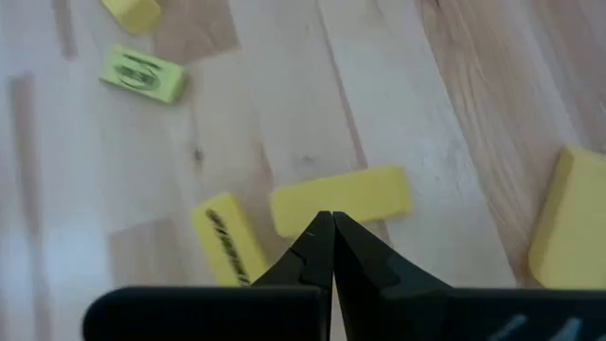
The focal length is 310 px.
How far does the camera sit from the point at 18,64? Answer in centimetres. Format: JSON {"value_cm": 17.4}
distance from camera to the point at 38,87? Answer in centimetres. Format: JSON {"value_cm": 17.0}
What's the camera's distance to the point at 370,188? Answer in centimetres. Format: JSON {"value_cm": 12.6}
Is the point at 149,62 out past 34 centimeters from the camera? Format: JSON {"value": false}
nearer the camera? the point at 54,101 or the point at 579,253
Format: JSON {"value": "point at 579,253"}
